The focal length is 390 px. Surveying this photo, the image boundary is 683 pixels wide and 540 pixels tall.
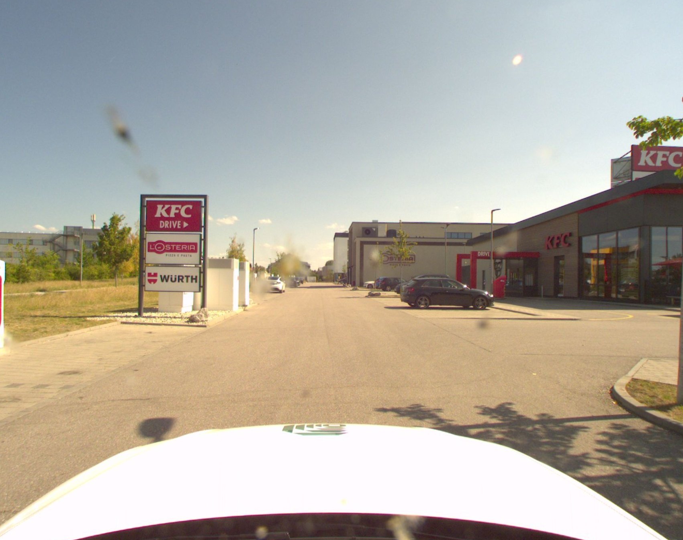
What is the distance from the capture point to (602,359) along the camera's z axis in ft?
25.1

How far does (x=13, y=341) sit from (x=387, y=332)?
8.89m

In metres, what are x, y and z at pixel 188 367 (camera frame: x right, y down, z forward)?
(-2.65, 1.65, 6.44)

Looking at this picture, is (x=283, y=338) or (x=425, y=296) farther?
(x=425, y=296)

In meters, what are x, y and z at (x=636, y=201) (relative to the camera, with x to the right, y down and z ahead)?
(15.52, -3.56, 22.23)

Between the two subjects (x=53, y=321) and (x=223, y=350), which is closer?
(x=223, y=350)

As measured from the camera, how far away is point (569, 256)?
27.8 meters

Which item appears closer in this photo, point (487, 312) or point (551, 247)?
point (487, 312)

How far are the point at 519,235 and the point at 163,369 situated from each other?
33.6 m

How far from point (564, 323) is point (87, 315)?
16.3 meters

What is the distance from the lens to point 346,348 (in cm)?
836

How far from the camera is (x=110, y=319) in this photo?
1225cm

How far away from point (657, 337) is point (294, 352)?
9341 millimetres

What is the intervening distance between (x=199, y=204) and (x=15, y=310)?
843 cm

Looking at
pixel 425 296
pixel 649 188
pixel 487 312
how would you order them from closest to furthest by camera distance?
pixel 487 312 → pixel 425 296 → pixel 649 188

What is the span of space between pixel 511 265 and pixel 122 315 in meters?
29.4

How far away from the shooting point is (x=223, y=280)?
16479 millimetres

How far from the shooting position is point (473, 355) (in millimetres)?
7748

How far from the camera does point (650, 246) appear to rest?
21.8 m

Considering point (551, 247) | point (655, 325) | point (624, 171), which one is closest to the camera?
point (655, 325)

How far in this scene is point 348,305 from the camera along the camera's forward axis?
20.2 meters

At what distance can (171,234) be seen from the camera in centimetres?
1336

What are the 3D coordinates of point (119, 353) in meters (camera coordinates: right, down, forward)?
(-4.63, 1.71, 7.70)
